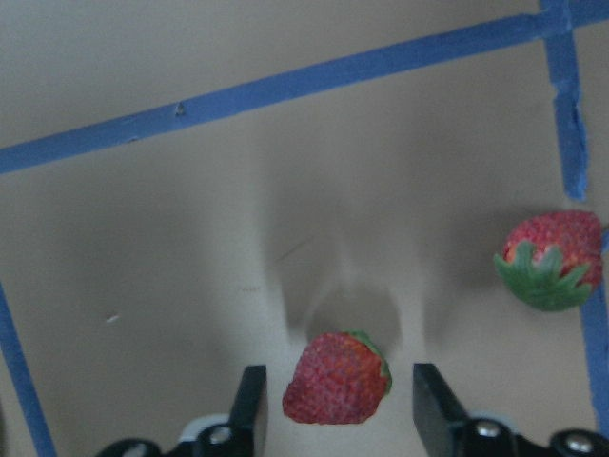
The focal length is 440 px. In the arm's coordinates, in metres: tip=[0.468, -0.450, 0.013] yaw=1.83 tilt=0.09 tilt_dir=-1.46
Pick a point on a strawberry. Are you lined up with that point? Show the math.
Strawberry: at (341, 381)
Spot straight below the gripper: (339, 389)
Offset right in the image ≈ 0.001 m
Offset up in the image ≈ 0.008 m
Image right, in the arm's axes = (cos(yaw), sin(yaw)) = (cos(1.83), sin(1.83)) = (-0.256, 0.967)
Image up, in the arm's axes = (-sin(yaw), cos(yaw)) = (-0.967, -0.256)
Move = offset right * image right + offset up * image up = 0.001 * (-0.256, 0.967) + 0.008 * (-0.967, -0.256) = (-0.008, -0.001) m
Goal = tip + move = (0.468, -0.450) + (-0.008, -0.001) = (0.460, -0.451) m
Length of the move = sqrt((-0.008)^2 + (-0.001)^2) = 0.008 m
Lined up (within 0.02 m)? 0.008 < 0.02, so yes
